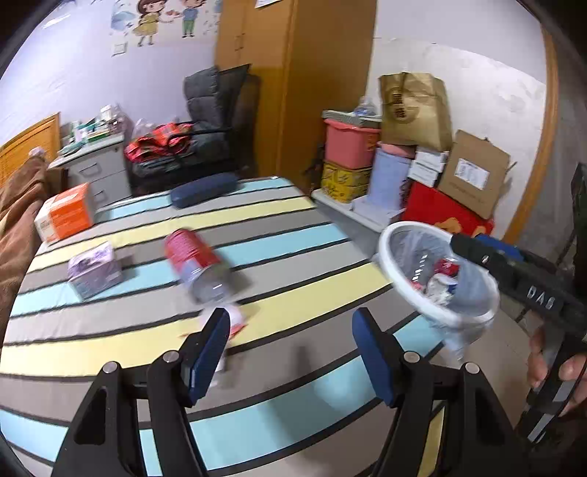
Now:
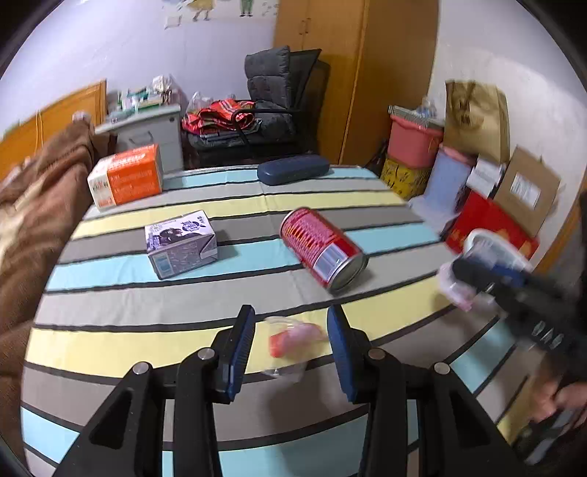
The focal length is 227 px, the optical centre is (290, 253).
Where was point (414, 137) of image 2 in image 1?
[350, 138]
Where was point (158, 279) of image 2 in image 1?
[80, 300]
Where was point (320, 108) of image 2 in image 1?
[254, 122]
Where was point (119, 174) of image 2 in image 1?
[59, 212]
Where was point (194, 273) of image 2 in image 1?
[105, 293]
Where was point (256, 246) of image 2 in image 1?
[152, 267]
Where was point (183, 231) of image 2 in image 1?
[92, 260]
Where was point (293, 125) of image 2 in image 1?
[227, 142]
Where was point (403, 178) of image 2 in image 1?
[342, 181]
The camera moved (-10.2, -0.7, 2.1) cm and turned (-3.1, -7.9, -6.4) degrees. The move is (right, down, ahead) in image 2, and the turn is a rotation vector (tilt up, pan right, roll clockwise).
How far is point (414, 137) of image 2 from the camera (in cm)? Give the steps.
Same point in image 1: (350, 138)
Lens distortion: too large to triangulate
Depth ≈ 74.6 cm
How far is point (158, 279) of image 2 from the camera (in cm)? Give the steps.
Same point in image 1: (80, 300)
Lens distortion: too large to triangulate
Depth ≈ 20.1 cm
